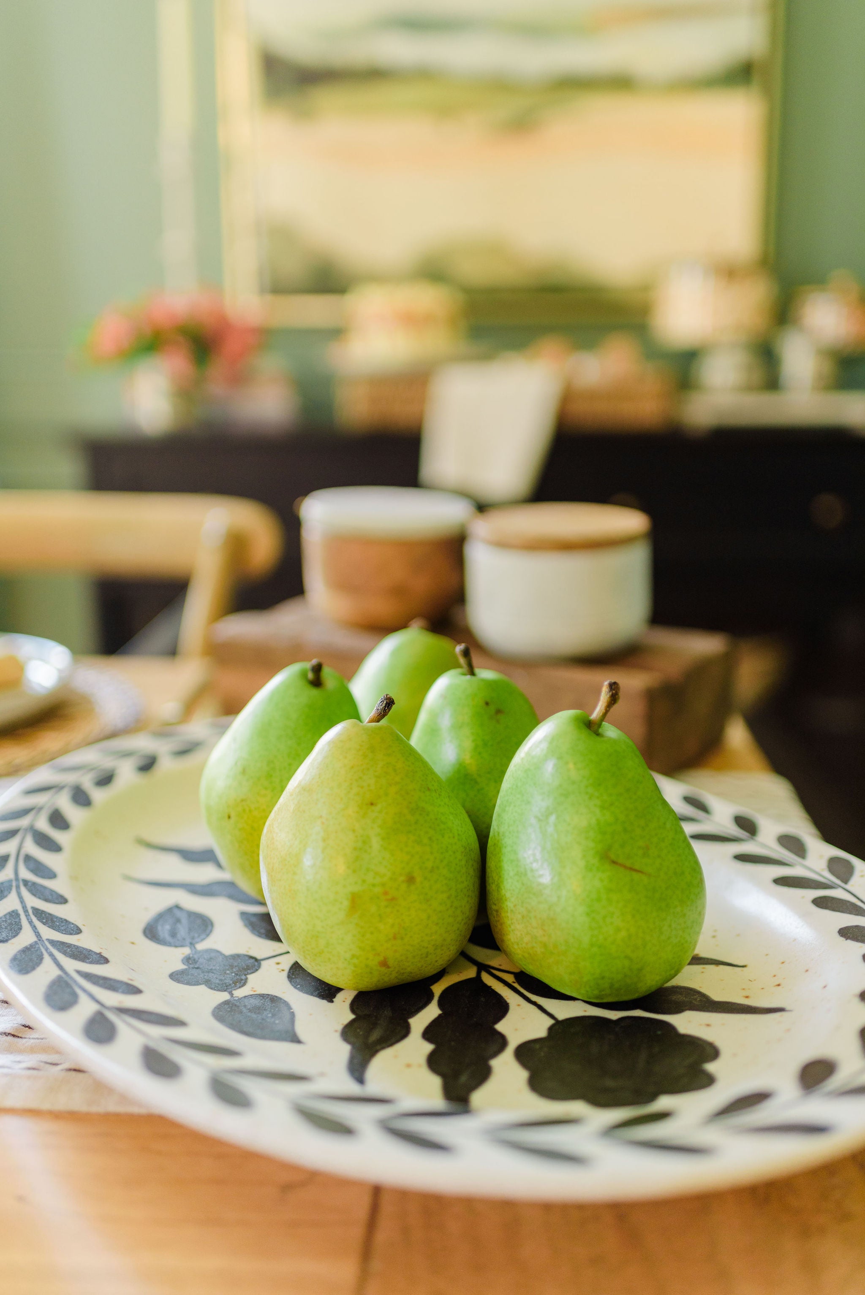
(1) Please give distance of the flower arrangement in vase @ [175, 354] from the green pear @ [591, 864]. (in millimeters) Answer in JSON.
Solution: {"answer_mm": 1427}
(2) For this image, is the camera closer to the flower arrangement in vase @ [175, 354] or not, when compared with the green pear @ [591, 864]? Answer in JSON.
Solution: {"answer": false}
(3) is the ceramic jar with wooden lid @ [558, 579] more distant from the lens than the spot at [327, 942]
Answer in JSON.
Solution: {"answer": true}
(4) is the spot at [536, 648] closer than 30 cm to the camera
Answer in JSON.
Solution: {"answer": false}
